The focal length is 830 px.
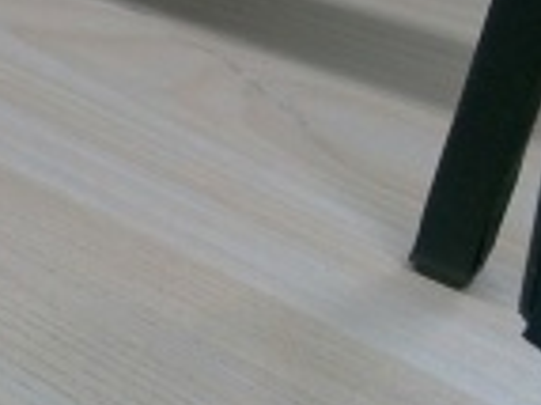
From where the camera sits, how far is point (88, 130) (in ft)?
0.53

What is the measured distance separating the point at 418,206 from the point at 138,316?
57 mm

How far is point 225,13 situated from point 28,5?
0.05 metres

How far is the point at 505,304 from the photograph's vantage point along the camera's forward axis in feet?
0.46

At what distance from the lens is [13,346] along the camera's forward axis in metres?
0.12

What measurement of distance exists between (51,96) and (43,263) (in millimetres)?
49

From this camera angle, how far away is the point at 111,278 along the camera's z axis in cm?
13.3

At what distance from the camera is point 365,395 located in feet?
0.41

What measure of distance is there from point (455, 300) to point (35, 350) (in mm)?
66

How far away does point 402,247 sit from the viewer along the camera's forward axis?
0.484ft

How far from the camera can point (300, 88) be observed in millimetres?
181

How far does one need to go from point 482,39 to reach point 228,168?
0.191 feet

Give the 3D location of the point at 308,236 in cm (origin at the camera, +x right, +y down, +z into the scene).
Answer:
(0.6, 0.6, 14.7)

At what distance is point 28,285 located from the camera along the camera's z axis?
128mm

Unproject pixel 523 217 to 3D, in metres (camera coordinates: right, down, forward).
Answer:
(0.043, 0.002, 0.158)

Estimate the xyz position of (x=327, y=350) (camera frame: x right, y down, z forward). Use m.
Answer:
(0.007, 0.022, 0.129)

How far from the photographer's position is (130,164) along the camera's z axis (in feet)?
0.51
